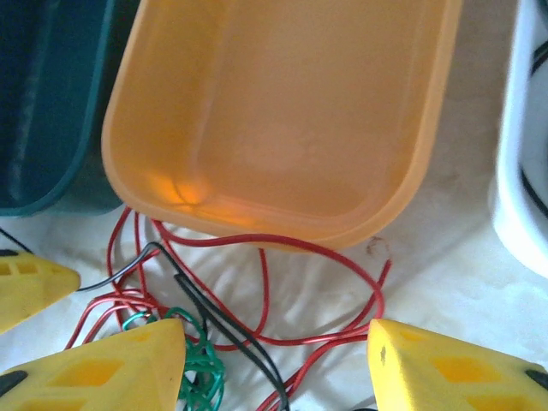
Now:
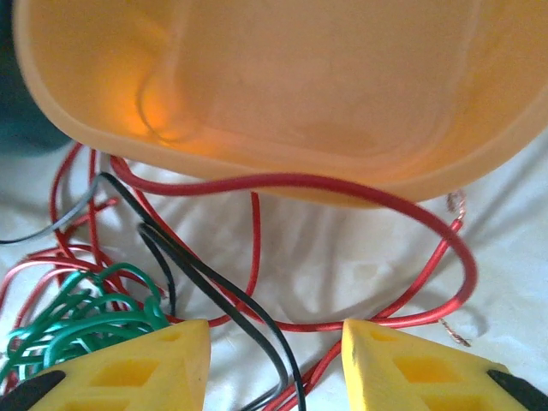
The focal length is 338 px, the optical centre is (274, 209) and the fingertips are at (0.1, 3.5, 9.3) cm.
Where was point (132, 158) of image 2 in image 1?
[170, 222]
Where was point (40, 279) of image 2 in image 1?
[103, 313]
